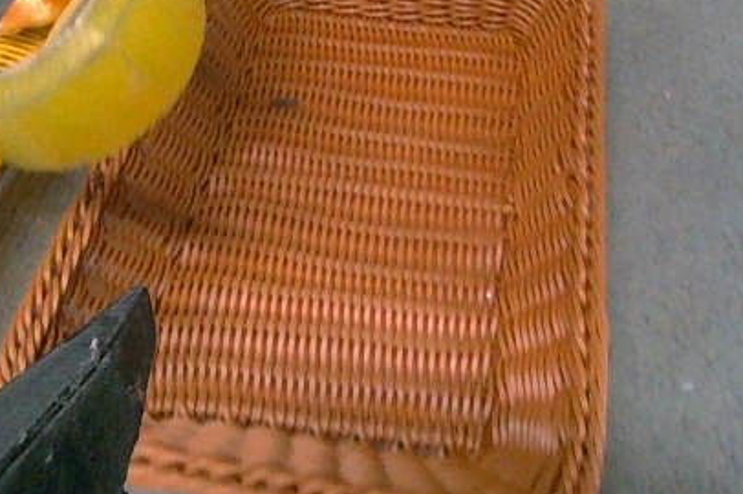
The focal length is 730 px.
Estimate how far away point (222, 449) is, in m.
0.288
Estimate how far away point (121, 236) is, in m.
0.347
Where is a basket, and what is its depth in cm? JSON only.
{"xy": [359, 216], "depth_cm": 39.2}
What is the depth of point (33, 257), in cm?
39.1
